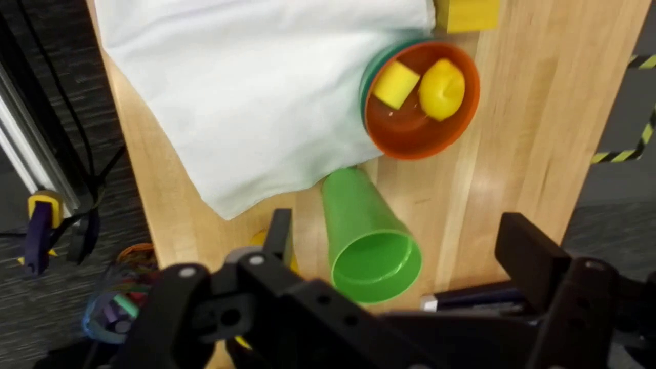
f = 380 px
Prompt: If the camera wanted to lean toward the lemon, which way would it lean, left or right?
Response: right

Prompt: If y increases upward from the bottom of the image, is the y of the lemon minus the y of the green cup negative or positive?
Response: positive

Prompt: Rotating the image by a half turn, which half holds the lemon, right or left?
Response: left

